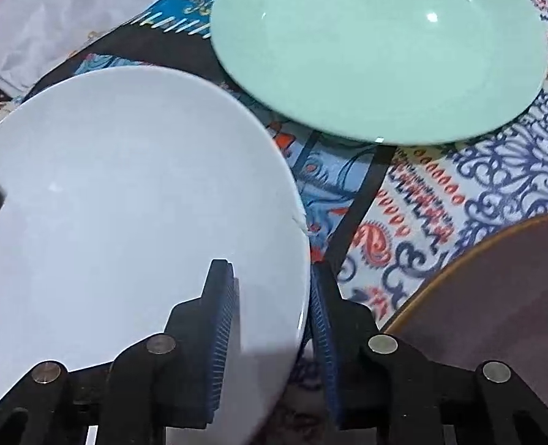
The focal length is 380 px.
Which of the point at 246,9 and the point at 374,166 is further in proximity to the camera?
the point at 246,9

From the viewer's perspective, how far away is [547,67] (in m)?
0.14

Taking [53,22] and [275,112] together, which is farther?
[53,22]

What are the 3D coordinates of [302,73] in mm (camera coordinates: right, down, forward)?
(13, -69, 166)

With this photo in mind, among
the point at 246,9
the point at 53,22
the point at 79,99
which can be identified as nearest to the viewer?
the point at 79,99

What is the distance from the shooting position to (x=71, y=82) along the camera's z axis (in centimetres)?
16.1

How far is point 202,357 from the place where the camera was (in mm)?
81

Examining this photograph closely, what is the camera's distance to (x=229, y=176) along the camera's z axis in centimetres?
13.9

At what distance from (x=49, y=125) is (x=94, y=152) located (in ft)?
0.11

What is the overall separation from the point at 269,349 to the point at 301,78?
11.7cm

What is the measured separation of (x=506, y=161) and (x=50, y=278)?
0.647 feet

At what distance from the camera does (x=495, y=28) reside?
0.16 m

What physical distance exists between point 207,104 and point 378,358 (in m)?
0.12

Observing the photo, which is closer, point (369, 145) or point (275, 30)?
point (369, 145)

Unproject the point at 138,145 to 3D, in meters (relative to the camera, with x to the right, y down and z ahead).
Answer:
(-0.059, -0.033, 0.155)

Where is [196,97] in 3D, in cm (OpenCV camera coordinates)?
(-3.2, -5.1, 14.8)

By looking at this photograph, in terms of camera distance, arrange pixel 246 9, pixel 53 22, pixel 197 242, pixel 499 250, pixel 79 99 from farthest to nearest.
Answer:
pixel 53 22
pixel 246 9
pixel 79 99
pixel 197 242
pixel 499 250

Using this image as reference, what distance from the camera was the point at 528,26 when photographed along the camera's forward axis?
150 millimetres

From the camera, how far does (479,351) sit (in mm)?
98

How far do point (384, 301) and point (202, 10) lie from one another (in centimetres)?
18.9

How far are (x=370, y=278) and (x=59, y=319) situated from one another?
127 millimetres

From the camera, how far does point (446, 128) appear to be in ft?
0.44

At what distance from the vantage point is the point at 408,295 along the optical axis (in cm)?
12.2
